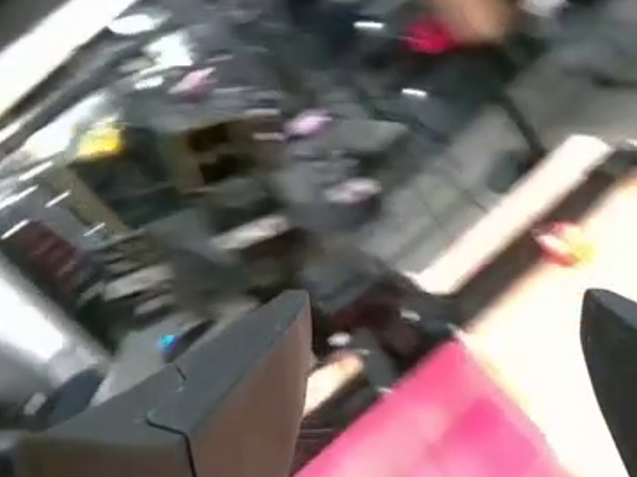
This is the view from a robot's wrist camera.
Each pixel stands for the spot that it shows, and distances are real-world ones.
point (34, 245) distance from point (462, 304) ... 3.26 m
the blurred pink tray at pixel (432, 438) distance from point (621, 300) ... 0.52 m
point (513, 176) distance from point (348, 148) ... 1.91 m
